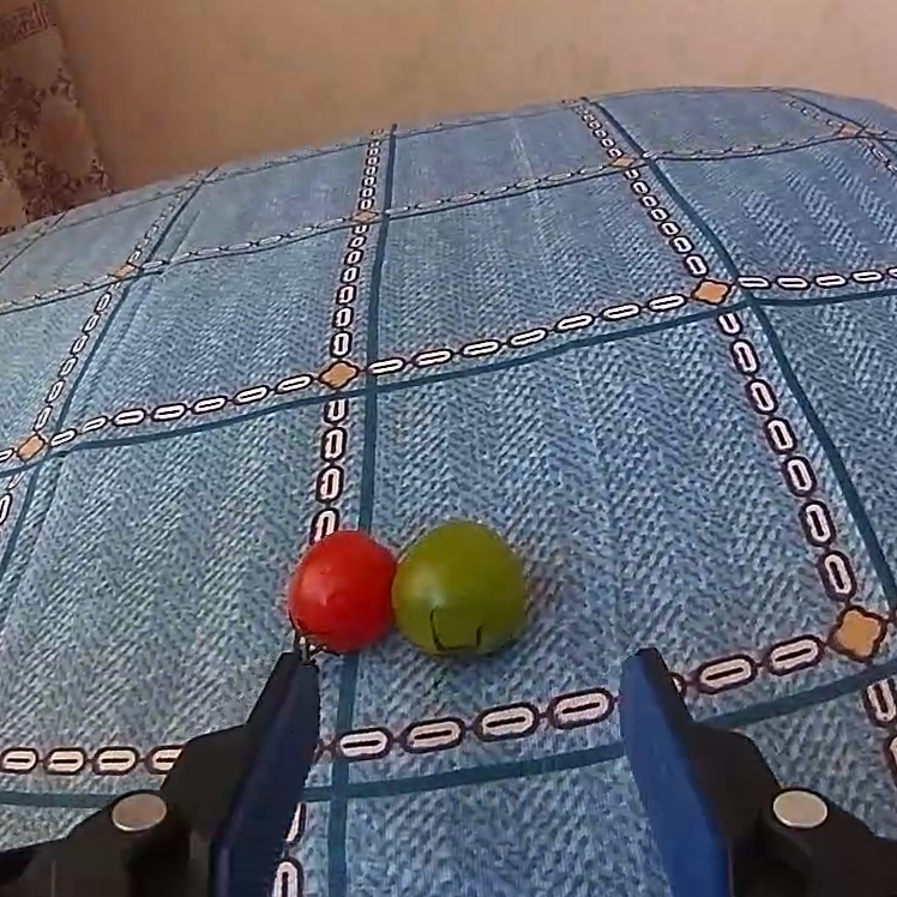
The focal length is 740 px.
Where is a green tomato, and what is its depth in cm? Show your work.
Position in the image: (459, 595)
Edge pixels: (459, 521), (459, 655)
Size in pixels = 655 - 521 = 134 px
True size ≈ 2.8 cm
Depth = focal length * true size / size in pixels = 740 * 2.8 / 134 = 15.5 cm
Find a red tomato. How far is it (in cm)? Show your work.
Position in the image: (345, 573)
Edge pixels: (337, 651), (345, 529)
Size in pixels = sqrt((345 - 337)^2 + (651 - 529)^2) = 122 px
True size ≈ 2.7 cm
Depth = focal length * true size / size in pixels = 740 * 2.7 / 122 = 16.4 cm
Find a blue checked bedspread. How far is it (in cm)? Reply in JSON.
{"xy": [792, 410], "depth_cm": 19.2}
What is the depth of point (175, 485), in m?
0.22
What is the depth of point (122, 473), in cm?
22.5
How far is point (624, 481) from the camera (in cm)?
18.6
